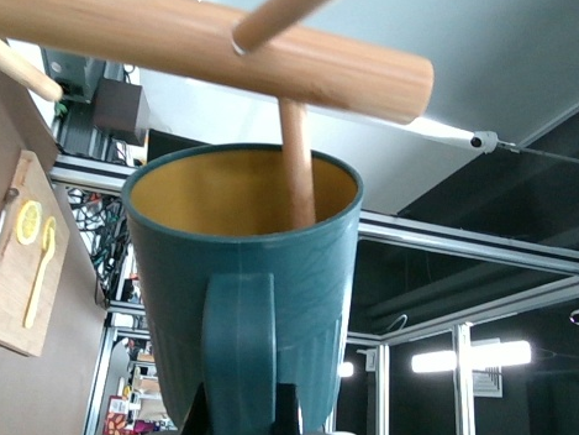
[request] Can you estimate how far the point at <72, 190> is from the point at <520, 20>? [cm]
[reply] 273.2
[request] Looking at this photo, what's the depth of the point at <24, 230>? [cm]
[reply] 62.5
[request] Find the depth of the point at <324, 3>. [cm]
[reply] 13.1
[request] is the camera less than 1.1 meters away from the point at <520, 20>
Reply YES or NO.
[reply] NO
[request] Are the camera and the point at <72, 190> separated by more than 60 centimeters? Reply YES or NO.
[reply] YES
